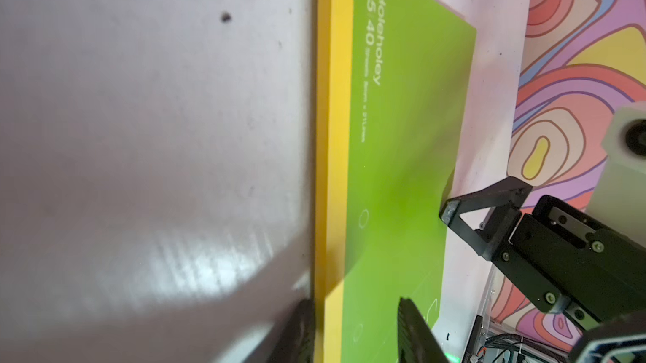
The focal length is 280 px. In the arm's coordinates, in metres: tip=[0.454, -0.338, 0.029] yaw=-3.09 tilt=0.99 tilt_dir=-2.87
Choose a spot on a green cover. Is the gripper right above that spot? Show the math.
Green cover: pixel (409, 97)
Going straight down, the gripper lands at: (333, 304)
Error right in the picture: about 0.053 m
Error up in the picture: about 0.063 m
Picture right, in the arm's axes = (cos(yaw), sin(yaw)) = (cos(-3.09), sin(-3.09)) = (-0.999, -0.052)
Picture up, in the arm's axes = (-sin(yaw), cos(yaw)) = (0.052, -0.999)
Move = error right * picture right + error up * picture up = 0.053 * (-0.999, -0.052) + 0.063 * (0.052, -0.999) = (-0.050, -0.066) m
Target = tip + move = (0.454, -0.338) + (-0.050, -0.066) = (0.404, -0.404) m
Length of the move = sqrt((-0.050)^2 + (-0.066)^2) = 0.083 m
Lined up (within 0.02 m)? 0.083 >= 0.02, so no
